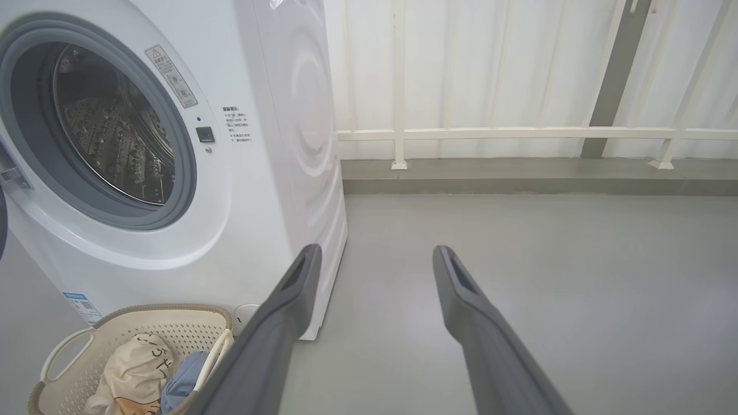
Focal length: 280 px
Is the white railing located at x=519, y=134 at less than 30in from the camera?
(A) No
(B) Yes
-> A
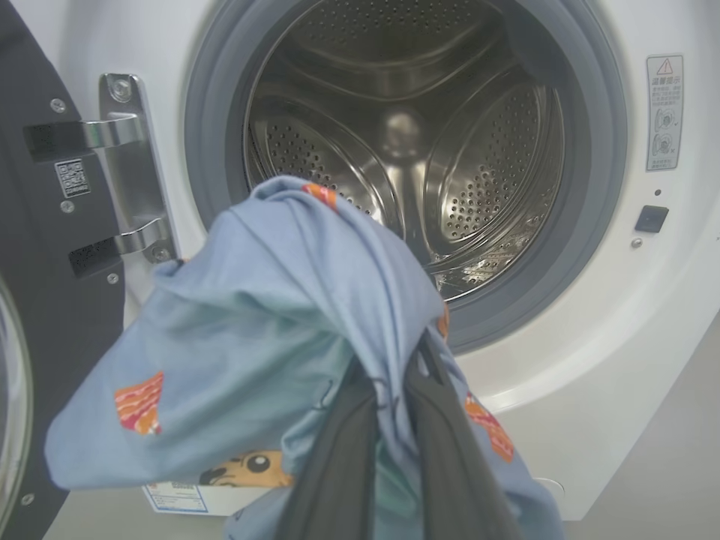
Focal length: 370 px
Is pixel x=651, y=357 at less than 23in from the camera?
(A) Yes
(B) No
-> A
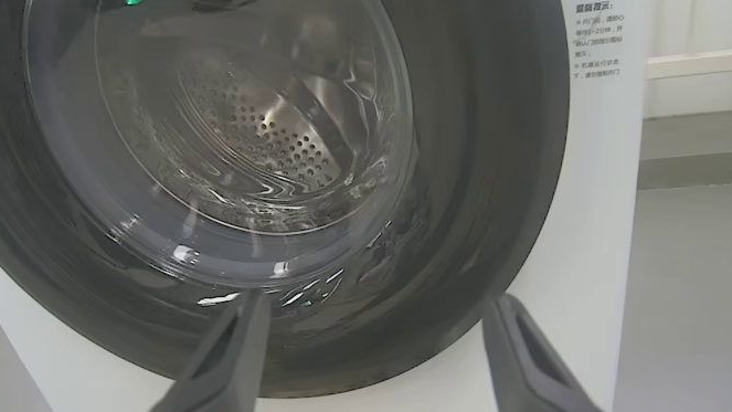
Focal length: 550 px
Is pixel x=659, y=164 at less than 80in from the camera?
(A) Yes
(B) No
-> A
